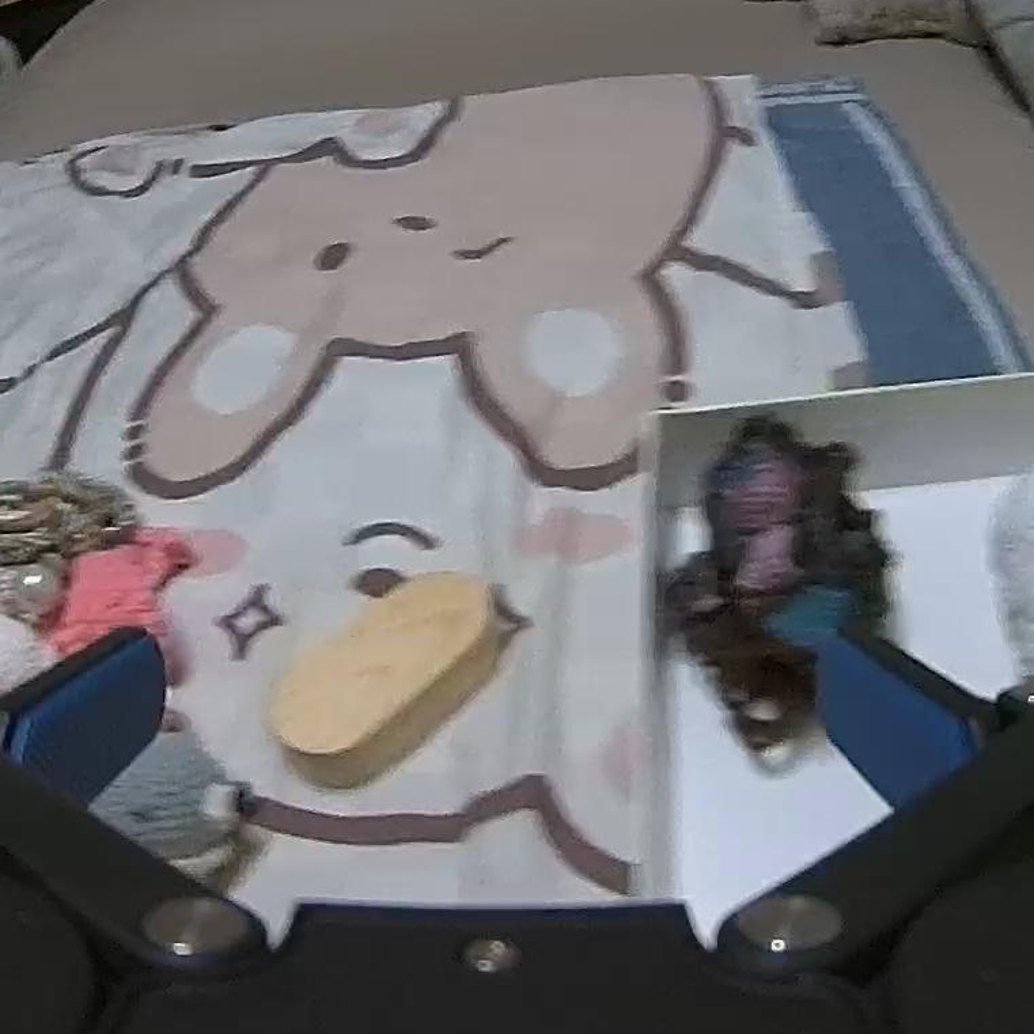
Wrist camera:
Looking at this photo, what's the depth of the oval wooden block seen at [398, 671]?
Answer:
0.339 metres
